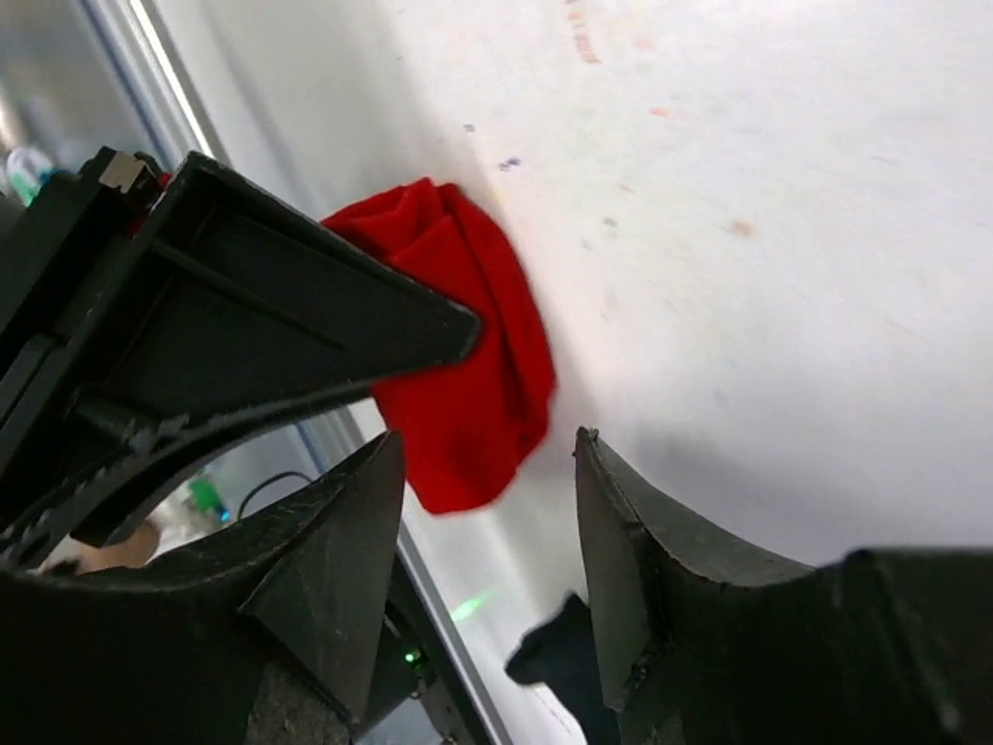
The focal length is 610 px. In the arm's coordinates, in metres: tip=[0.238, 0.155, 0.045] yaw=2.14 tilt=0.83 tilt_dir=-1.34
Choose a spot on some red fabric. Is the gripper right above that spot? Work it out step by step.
Red fabric: pixel (470, 418)
Where the gripper would land: (585, 381)
Gap right in the image ~ -0.016 m
Gap up in the image ~ -0.006 m
Image right, in the arm's axes = (cos(yaw), sin(yaw)) = (cos(2.14), sin(2.14)) = (-0.539, 0.842)
Image up, in the arm's axes = (-sin(yaw), cos(yaw)) = (-0.842, -0.539)
Move = gap right * image right + gap up * image up = -0.016 * (-0.539, 0.842) + (-0.006) * (-0.842, -0.539) = (0.014, -0.010) m
New position = tip + move = (0.238, 0.155) + (0.014, -0.010) = (0.252, 0.145) m
Distance to move = sqrt(0.014**2 + (-0.010)**2) = 0.017 m
Lined up (within 0.02 m)? 0.017 < 0.02, so yes
